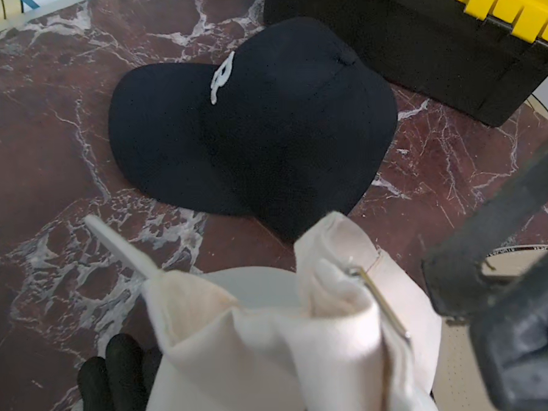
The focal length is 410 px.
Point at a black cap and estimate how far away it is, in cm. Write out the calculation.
Pixel: (261, 136)
Edge pixels: (130, 181), (393, 97)
Size in the image = √((393 − 130)² + (181 − 97)²) = 276 px
Physical size ≈ 22.8 cm
Depth = focal length × physical size ÷ size in the image = 410 × 22.8 ÷ 276 = 33.9 cm
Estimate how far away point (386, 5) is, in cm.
43.5
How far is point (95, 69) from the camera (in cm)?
39.7
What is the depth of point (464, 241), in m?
0.105
